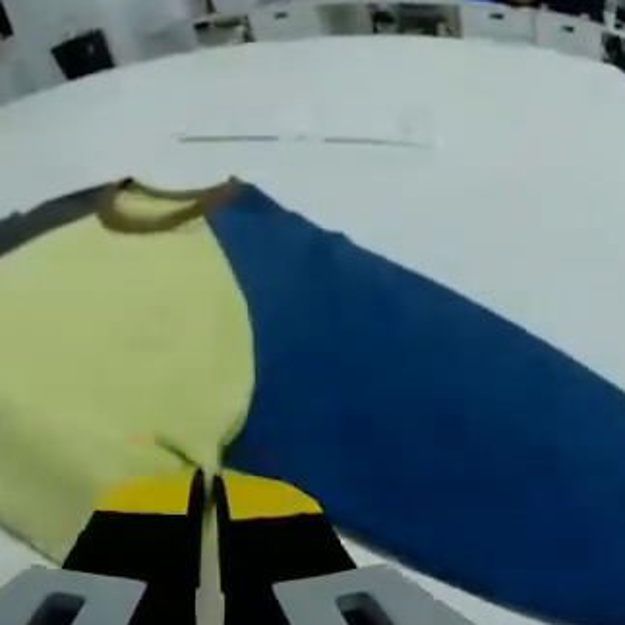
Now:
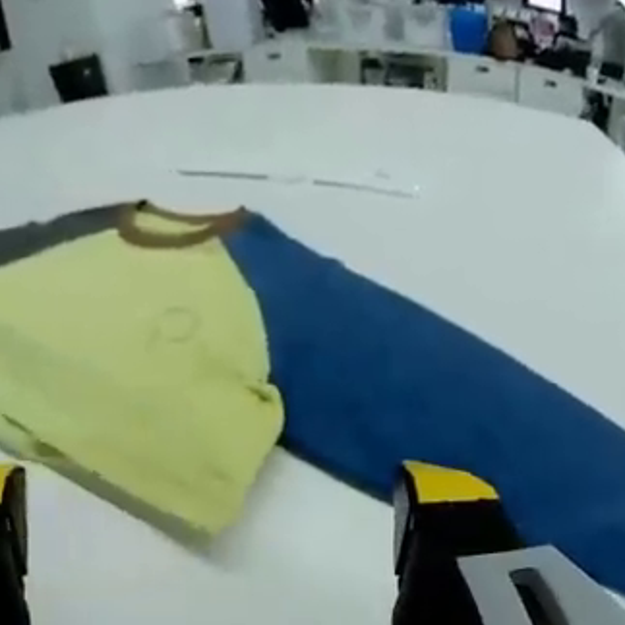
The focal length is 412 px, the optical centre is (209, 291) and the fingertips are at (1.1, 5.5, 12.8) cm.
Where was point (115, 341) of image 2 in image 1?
[83, 346]
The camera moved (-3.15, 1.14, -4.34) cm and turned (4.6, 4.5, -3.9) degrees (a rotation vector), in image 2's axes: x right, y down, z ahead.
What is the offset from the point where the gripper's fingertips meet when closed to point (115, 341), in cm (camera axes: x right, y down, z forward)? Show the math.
In image 1: (83, 346)
Lens distortion: small
Without the rotation = (83, 346) rotated by (-4.6, -4.5, 3.9) degrees = (40, 372)
Shift in x = 40 - 115 = -75 px
Pixels from centre = 40 - 209 = -169 px
Depth = (focal length · move right - pixels from centre · move ahead) / shift = (412 · (-3.15) - (-169) · (-4.34)) / (-75) = (-1297.8 - 733.46) / (-75) = -2031.26 / (-75) = 27.1 cm
Right of the camera ≈ -6.3 cm
Down from the camera ≈ 3.4 cm
Offset = (right, down, depth) - fingertips = (-6.3, 3.4, 27.1) - (1.1, 5.5, 12.8) = (-7.4, -2.1, 14.3) cm
Would the fingertips close on that exact spot? no
